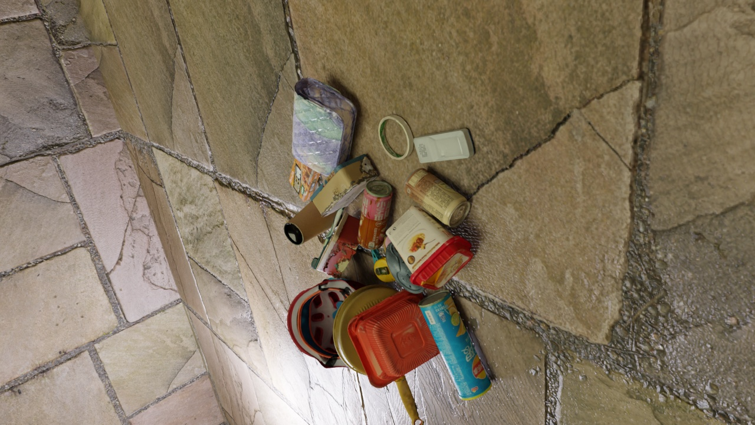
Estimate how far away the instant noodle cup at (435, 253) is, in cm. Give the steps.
Endpoints: (397, 218), (452, 277)
True size ~ 14.4 cm
Apparent size = sqrt((452 - 397)**2 + (277 - 218)**2) = 81 px
Focal length ~ 540 px
Depth = focal length * true size / apparent size = 540 * 14.4 / 81 = 96.0 cm
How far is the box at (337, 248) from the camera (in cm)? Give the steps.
Endpoints: (356, 218), (327, 274)
True size ~ 14.8 cm
Apparent size = sqrt((356 - 327)**2 + (274 - 218)**2) = 63 px
Depth = focal length * true size / apparent size = 540 * 14.8 / 63 = 126.9 cm
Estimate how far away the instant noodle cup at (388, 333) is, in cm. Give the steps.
Endpoints: (358, 356), (426, 322)
True size ~ 15.7 cm
Apparent size = sqrt((426 - 358)**2 + (356 - 322)**2) = 76 px
Depth = focal length * true size / apparent size = 540 * 15.7 / 76 = 111.6 cm
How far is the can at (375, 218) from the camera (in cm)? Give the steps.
Endpoints: (380, 179), (369, 250)
True size ~ 14.9 cm
Apparent size = sqrt((380 - 369)**2 + (250 - 179)**2) = 72 px
Depth = focal length * true size / apparent size = 540 * 14.9 / 72 = 111.8 cm
